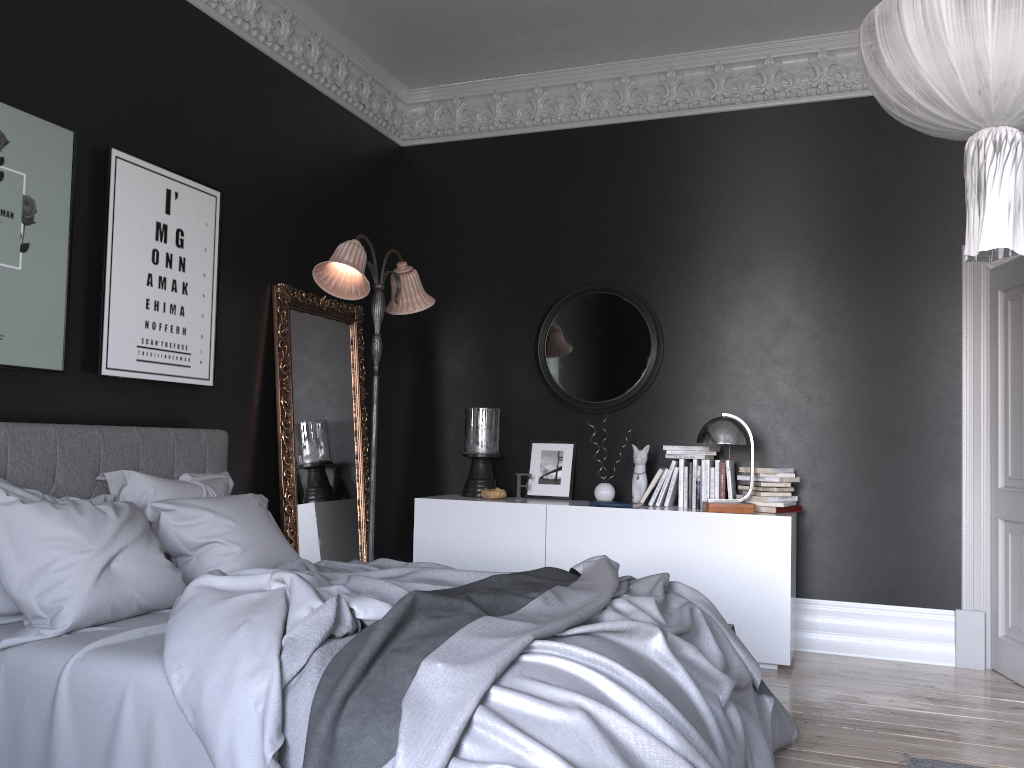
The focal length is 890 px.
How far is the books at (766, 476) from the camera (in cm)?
552.2
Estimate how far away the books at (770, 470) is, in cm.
548.8
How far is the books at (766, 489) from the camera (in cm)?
550.7
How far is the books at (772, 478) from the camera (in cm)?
550.0
